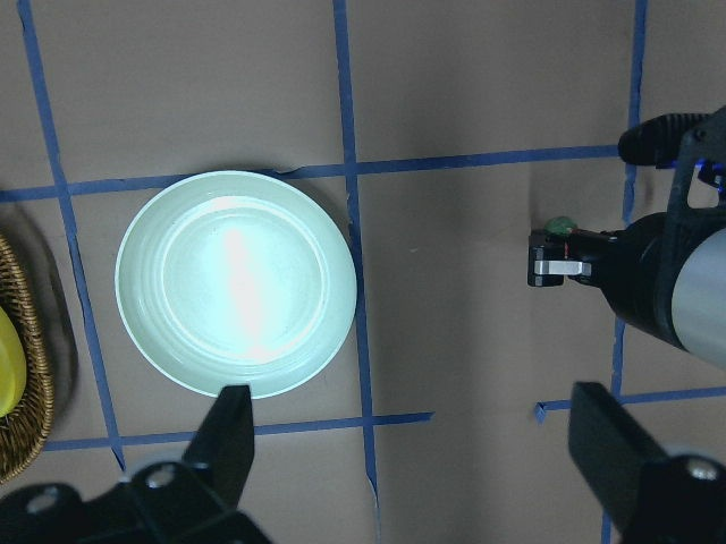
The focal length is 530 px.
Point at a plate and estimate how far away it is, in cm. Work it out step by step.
Location: (235, 272)
Opposite edges: (116, 284), (355, 284)
Size in pixels = 355 − 116 = 239 px
Physical size ≈ 19.7 cm
Depth = focal length × physical size ÷ size in pixels = 530 × 19.7 ÷ 239 = 43.7 cm
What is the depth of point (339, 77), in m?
0.423
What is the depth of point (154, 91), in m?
0.419
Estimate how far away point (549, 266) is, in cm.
35.1
